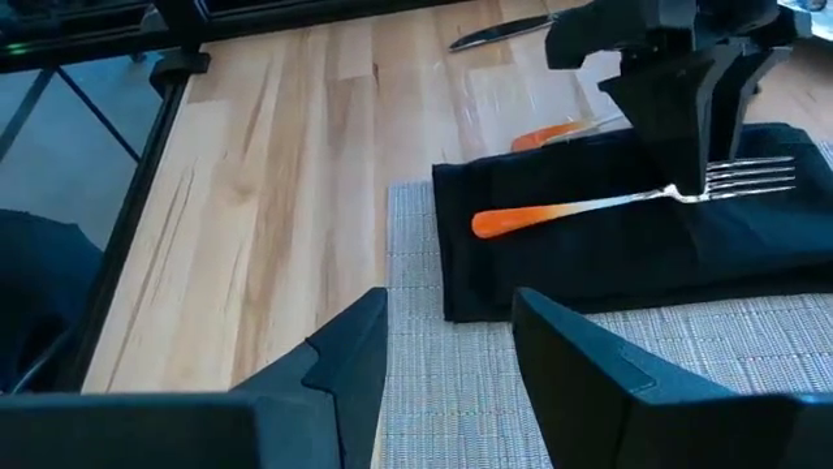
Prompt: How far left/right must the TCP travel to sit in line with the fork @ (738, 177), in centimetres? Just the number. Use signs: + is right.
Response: 18.6

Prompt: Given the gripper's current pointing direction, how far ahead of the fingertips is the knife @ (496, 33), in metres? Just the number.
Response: 0.341

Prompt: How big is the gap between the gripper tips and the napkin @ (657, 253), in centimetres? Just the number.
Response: 18.7

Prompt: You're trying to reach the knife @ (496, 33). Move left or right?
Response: right

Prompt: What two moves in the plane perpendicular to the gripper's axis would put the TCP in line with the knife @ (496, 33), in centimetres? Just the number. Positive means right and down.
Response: [6.4, -9.5]

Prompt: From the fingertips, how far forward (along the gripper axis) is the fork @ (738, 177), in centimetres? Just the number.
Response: 15.6

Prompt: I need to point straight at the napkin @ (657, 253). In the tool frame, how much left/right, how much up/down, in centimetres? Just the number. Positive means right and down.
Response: [12.9, 3.9]

